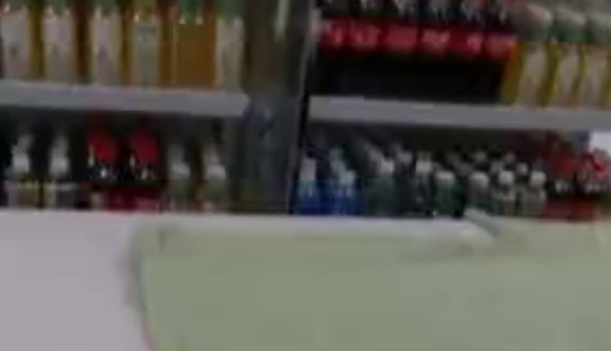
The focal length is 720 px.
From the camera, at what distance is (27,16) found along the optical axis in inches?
47.50

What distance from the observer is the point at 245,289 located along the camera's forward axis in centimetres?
51.9

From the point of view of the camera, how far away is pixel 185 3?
50.83 inches

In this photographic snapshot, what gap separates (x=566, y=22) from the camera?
1.503 metres

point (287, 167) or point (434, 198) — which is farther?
point (434, 198)

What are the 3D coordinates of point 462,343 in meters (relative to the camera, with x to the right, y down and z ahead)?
(0.108, 0.117, 0.491)

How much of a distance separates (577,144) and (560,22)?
436 mm

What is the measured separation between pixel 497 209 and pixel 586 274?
0.946 metres

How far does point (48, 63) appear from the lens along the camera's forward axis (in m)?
1.240

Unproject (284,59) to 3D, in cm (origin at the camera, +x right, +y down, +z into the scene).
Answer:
(-3.7, -19.1, 123.9)

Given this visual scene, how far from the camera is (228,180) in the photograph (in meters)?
1.410

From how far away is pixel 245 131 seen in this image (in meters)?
1.344

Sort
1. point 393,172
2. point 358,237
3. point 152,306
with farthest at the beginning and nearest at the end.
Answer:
point 393,172 → point 358,237 → point 152,306

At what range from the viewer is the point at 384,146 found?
1.628 metres

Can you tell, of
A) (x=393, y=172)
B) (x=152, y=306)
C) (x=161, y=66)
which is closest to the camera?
(x=152, y=306)

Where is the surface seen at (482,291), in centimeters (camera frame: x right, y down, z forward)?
(14.0, 9.3, 57.2)

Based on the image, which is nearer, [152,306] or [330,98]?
[152,306]

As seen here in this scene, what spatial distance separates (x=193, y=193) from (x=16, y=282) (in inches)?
36.21

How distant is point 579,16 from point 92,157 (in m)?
1.000

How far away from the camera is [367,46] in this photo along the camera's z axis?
1.398 metres

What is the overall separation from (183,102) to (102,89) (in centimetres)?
14.2

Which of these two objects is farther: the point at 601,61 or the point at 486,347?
the point at 601,61

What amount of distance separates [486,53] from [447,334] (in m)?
1.065
